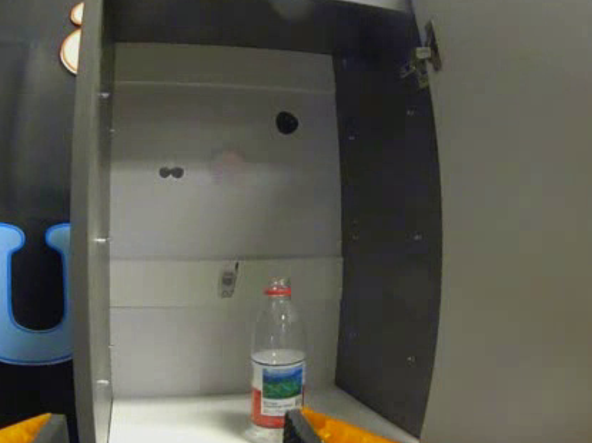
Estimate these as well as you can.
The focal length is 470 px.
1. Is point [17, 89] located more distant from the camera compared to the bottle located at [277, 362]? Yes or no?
yes
